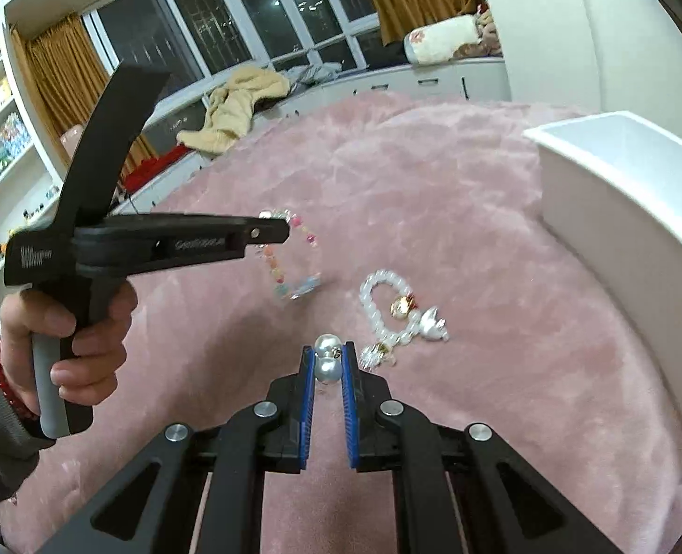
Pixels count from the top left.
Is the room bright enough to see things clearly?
Yes, the room is well lit, although the picture looks a little soft.
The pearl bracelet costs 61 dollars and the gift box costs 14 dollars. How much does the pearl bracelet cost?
The pearl bracelet costs 61 dollars.
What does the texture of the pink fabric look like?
It looks soft and plush, with a slightly mottled, fuzzy surface.
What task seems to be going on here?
Picking up beaded jewelry
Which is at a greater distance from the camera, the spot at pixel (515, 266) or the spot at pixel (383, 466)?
The spot at pixel (515, 266)
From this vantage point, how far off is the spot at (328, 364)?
11.5 centimeters
